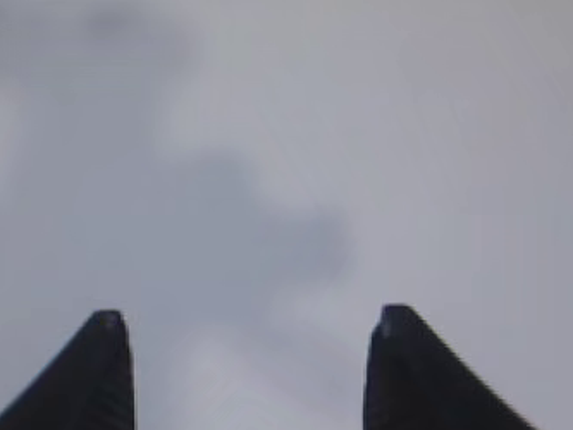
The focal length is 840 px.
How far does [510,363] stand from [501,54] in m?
0.13

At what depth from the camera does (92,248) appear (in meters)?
0.32

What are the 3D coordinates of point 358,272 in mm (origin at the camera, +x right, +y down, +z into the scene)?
(28, 22, 328)

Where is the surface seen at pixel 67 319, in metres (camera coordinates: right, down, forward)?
(-0.081, 0.038, 0.314)

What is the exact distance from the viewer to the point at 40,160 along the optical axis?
0.33 meters

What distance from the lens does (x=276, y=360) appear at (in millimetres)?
318

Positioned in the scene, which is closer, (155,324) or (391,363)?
(391,363)

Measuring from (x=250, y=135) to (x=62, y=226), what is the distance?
81 mm

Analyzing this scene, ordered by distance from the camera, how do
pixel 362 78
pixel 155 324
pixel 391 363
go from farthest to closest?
pixel 362 78 → pixel 155 324 → pixel 391 363

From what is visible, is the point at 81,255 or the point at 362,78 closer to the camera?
the point at 81,255

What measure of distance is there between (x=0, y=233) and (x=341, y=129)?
0.455ft

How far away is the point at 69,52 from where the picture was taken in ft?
1.11

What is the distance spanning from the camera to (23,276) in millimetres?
316

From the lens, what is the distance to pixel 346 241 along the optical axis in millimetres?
330

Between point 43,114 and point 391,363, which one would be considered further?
point 43,114

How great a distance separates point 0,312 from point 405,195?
6.32 inches

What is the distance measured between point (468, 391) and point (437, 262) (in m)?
0.24

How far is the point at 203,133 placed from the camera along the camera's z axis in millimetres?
334

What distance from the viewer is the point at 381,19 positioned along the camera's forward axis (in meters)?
0.35

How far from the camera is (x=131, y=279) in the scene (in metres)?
0.32

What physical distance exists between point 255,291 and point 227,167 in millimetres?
50

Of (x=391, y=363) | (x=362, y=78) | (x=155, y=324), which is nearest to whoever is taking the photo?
(x=391, y=363)

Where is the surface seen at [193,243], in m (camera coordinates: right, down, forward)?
(-0.036, 0.011, 0.325)
